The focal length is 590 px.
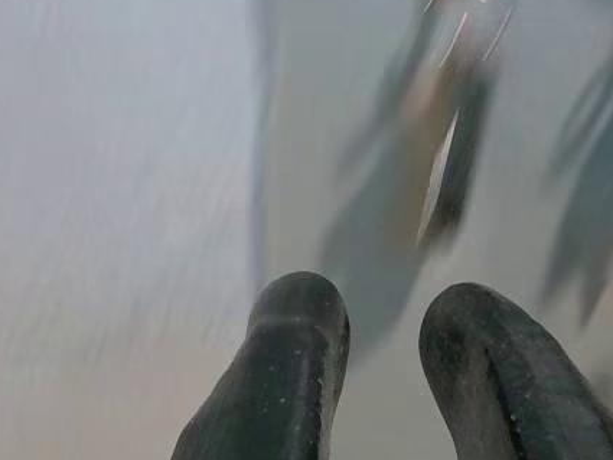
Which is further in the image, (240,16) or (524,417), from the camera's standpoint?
(240,16)

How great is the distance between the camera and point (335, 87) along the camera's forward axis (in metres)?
0.157

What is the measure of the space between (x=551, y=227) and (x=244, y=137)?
9.5 cm

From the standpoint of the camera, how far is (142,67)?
152 mm

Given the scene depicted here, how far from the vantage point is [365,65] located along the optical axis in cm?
15.6

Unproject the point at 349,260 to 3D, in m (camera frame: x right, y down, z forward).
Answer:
(0.013, 0.009, 0.169)

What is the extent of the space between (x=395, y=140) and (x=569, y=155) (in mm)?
53

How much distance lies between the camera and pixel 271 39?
0.153m

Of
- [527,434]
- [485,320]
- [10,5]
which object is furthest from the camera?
[10,5]

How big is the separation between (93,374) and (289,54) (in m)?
0.106

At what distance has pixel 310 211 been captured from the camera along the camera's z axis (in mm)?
165

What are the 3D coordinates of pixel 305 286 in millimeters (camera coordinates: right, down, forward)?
(0, 9, 96)

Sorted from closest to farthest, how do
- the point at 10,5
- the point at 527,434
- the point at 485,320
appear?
the point at 527,434 → the point at 485,320 → the point at 10,5

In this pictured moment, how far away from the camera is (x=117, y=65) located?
151 millimetres

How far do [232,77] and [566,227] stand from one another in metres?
0.107

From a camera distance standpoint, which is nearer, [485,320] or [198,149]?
[485,320]

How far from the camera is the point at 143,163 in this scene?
158 mm

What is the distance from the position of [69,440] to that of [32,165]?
3.23 inches

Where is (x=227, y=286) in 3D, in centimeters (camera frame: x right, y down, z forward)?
(-2.2, 1.6, 16.9)

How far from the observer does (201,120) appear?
157mm

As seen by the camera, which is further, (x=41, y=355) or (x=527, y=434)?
(x=41, y=355)

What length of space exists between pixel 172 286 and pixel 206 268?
1.1 cm

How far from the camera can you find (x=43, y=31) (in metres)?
0.148
